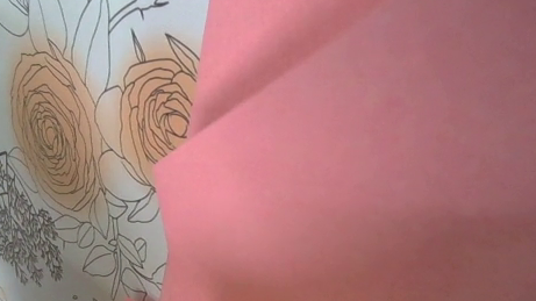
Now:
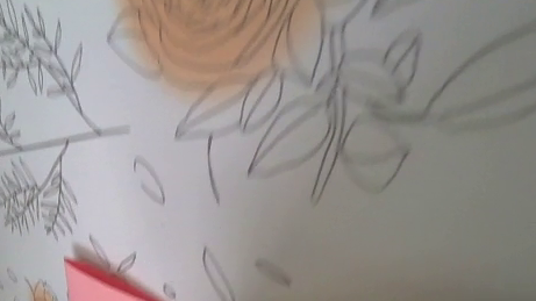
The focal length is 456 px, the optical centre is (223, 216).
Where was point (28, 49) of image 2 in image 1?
out of view
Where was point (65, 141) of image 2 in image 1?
out of view
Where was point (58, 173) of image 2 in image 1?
out of view
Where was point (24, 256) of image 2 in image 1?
out of view
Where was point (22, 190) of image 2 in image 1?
out of view
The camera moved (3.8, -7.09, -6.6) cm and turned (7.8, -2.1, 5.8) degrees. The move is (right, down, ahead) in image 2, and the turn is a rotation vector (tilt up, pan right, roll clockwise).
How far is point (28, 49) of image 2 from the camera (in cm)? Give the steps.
In image 1: out of view, so can't triangulate
Estimated depth ≈ 10.9 cm
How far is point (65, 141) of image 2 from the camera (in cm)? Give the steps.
In image 1: out of view, so can't triangulate
Estimated depth ≈ 11.0 cm
